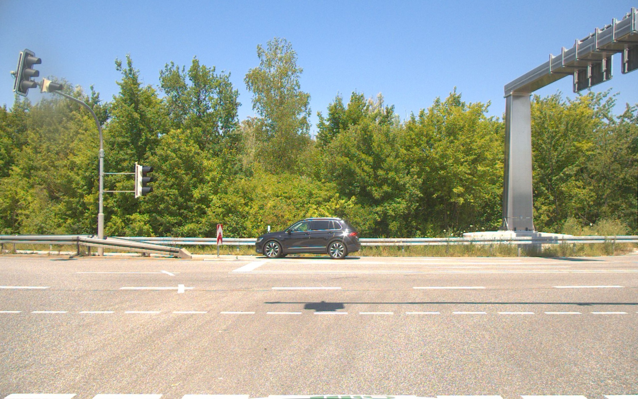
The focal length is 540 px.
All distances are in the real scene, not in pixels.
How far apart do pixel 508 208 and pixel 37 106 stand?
36.8 m

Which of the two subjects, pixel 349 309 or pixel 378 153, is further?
pixel 378 153

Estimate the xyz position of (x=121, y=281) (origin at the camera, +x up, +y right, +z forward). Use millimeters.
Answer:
(-1856, -4607, 12205)

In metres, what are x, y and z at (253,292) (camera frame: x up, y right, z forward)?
(-1.73, -1.34, 10.14)

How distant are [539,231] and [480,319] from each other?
20902 mm

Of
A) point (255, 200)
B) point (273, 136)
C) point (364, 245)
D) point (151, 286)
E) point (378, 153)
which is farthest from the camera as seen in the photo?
point (273, 136)

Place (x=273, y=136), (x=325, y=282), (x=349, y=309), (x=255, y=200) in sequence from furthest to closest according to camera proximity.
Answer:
(x=273, y=136)
(x=255, y=200)
(x=325, y=282)
(x=349, y=309)

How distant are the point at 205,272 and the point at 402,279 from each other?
5447 millimetres

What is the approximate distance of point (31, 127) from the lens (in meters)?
40.7

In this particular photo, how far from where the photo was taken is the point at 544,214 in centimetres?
3044

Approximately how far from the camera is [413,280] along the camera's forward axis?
41.1ft

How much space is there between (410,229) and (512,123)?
7112 millimetres

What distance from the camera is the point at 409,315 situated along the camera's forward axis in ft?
25.4

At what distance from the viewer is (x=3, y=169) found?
38.4m

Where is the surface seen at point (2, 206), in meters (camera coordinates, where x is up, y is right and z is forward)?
(-0.61, -20.83, 34.69)

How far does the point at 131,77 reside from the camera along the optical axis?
30383 millimetres

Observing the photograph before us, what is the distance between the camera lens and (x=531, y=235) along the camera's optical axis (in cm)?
2612

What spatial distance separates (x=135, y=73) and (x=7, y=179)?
13202 mm

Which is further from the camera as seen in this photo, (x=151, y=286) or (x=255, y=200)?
(x=255, y=200)

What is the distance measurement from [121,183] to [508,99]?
20745mm

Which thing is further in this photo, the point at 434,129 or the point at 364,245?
the point at 434,129

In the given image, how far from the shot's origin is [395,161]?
25977mm

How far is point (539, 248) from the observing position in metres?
25.2
